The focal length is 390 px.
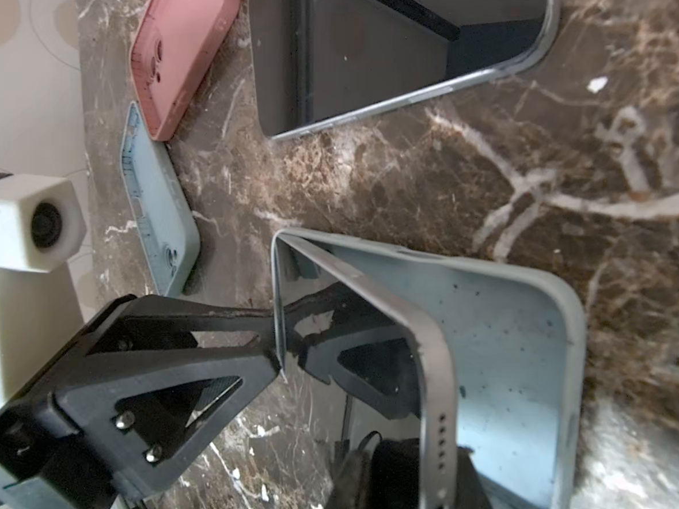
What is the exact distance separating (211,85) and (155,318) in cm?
14.0

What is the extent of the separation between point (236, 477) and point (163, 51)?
0.968 feet

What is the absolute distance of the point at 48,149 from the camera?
57.9cm

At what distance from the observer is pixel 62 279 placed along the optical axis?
8.32 inches

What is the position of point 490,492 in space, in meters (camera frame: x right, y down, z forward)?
(0.048, 0.071, 0.117)

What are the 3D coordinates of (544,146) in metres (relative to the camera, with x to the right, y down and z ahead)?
(0.060, -0.029, 0.103)

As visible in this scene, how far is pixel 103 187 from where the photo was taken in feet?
1.63

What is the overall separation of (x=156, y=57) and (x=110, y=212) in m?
0.22

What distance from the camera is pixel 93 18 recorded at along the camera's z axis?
0.46 metres

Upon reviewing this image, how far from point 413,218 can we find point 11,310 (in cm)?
16.7

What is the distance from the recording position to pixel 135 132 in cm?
38.1

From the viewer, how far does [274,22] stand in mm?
186

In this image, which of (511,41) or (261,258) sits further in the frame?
(261,258)

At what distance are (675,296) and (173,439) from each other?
0.21m

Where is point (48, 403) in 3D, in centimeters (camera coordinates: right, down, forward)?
(-11.0, 5.4, 17.4)

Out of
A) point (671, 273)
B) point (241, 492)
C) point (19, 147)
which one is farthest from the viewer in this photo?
point (19, 147)

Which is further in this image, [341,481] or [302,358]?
[302,358]

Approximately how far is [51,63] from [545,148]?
2.135 ft

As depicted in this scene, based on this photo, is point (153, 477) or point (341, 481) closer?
point (341, 481)

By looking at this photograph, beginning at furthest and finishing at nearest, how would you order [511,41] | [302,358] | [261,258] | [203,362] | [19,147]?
[19,147] > [261,258] > [203,362] > [302,358] > [511,41]

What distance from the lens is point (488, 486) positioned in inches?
4.60

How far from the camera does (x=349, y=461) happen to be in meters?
0.09

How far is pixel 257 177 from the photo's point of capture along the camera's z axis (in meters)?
0.23
